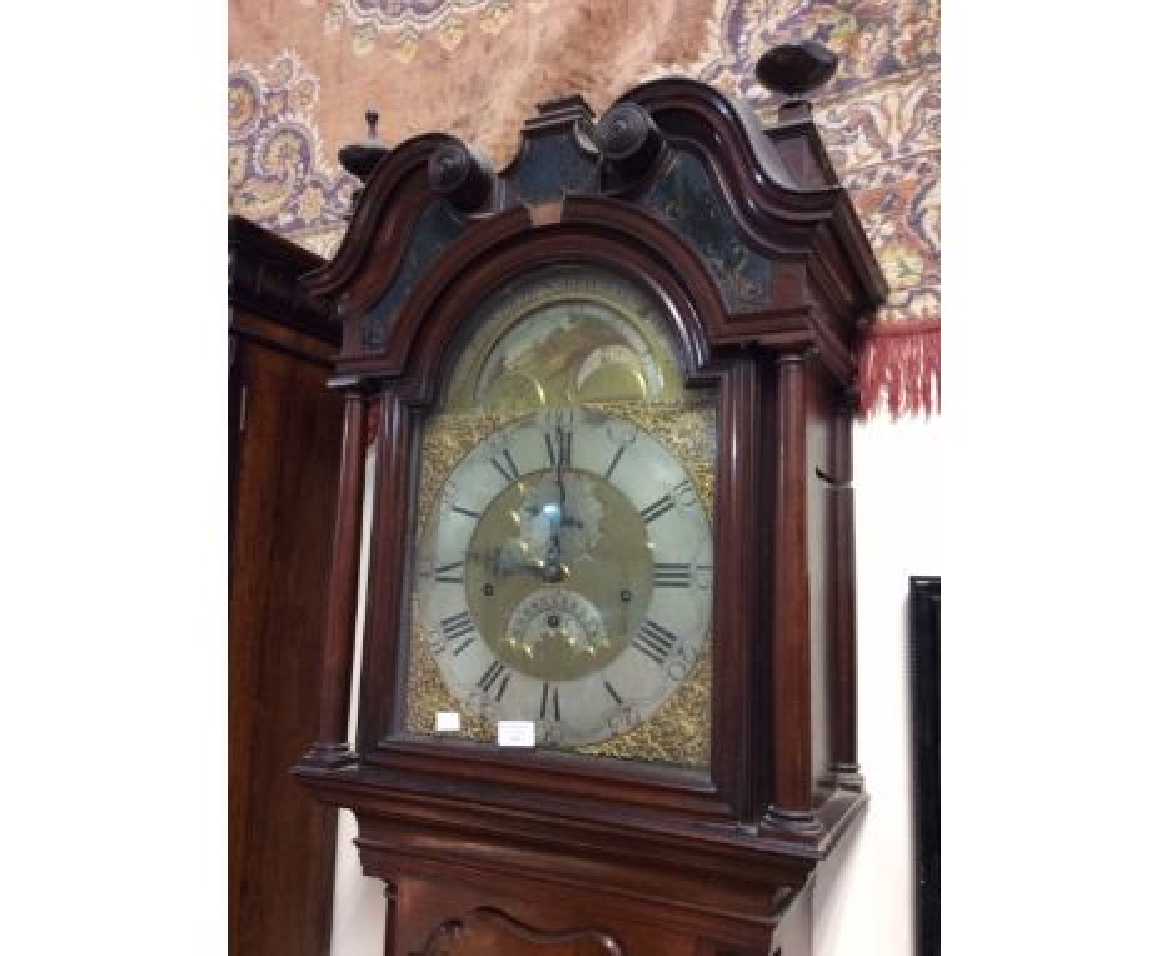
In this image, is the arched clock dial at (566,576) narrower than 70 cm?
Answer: yes
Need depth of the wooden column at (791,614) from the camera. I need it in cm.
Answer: 94.8 cm
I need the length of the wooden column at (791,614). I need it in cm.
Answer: 39.8 cm
